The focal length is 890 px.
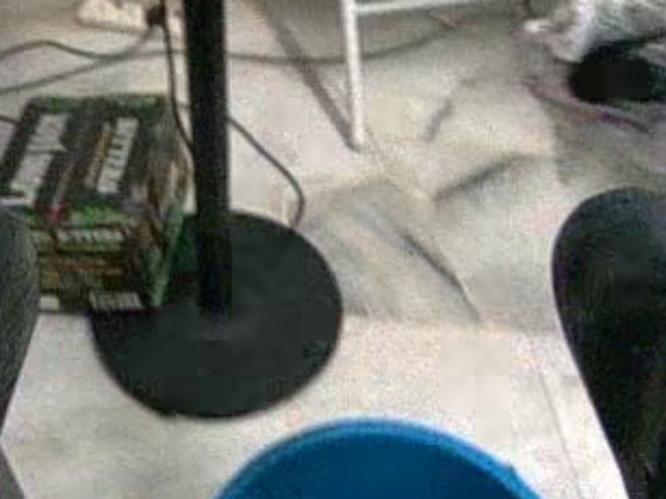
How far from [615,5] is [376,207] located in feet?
2.767

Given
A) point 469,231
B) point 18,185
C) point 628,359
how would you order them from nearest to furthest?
point 628,359 < point 18,185 < point 469,231

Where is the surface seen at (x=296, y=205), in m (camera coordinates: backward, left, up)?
(-1.127, 0.049, 0.057)

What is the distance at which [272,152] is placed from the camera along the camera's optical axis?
46.63 inches

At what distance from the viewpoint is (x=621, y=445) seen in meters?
0.091

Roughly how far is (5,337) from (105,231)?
2.717ft

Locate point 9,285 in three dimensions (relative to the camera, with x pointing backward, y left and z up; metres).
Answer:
(-0.089, 0.034, -0.004)

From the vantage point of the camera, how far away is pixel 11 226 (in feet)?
0.293

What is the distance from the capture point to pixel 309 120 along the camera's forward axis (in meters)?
1.233

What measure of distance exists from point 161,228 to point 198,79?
253 mm

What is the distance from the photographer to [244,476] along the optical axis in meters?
0.645

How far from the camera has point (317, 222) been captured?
3.648 feet

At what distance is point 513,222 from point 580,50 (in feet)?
2.821

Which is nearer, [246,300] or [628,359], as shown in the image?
[628,359]

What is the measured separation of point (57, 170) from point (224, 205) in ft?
0.668

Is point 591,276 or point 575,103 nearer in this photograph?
point 591,276

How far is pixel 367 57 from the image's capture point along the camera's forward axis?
4.384 ft

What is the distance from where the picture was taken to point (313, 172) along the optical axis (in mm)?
1167

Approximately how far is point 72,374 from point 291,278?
0.269m

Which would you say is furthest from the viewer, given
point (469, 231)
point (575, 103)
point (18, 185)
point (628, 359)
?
point (469, 231)

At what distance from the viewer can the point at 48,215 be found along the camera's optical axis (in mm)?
898

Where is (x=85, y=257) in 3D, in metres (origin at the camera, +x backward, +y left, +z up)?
(-0.914, 0.262, -0.008)
